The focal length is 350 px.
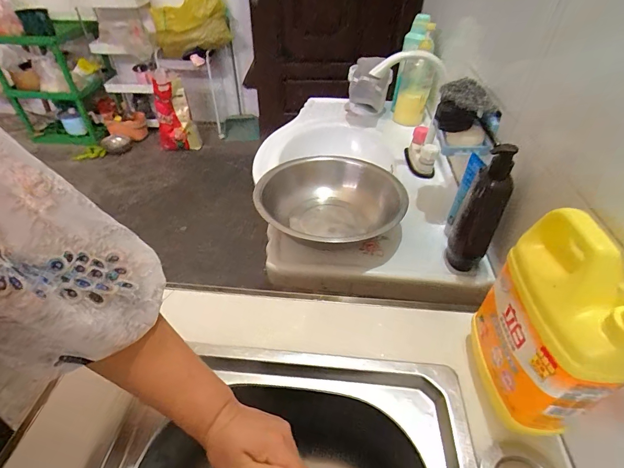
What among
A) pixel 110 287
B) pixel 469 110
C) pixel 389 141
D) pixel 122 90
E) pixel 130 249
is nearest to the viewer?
pixel 110 287

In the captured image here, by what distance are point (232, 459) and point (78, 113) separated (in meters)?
2.67

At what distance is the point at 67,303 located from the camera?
261 millimetres

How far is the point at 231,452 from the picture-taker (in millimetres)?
318

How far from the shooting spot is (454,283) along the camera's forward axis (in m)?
0.57

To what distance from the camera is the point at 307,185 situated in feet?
2.46

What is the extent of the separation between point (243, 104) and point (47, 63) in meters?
1.19

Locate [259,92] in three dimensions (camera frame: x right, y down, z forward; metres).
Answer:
(-0.364, -0.975, 2.406)

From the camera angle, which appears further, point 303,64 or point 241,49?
point 241,49

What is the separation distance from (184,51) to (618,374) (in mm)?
2472

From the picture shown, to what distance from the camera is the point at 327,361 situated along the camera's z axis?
44.4 centimetres

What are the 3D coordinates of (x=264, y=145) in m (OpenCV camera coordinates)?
(-0.136, -0.255, 1.003)

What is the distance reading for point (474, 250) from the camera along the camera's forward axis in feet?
1.89

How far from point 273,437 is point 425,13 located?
814mm

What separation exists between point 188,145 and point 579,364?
241.5 cm

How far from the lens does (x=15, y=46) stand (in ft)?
6.76

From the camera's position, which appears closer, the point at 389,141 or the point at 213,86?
the point at 389,141

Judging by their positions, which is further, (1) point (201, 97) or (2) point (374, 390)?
(1) point (201, 97)

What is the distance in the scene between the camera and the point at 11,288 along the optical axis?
20.9 cm

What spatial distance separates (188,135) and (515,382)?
2.33 meters

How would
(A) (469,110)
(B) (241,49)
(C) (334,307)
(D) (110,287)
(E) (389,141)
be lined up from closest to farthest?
(D) (110,287) < (C) (334,307) < (A) (469,110) < (E) (389,141) < (B) (241,49)

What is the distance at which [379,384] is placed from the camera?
0.44 metres

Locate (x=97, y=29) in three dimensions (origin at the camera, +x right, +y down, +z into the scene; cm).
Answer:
(-133.3, -127.1, 216.5)
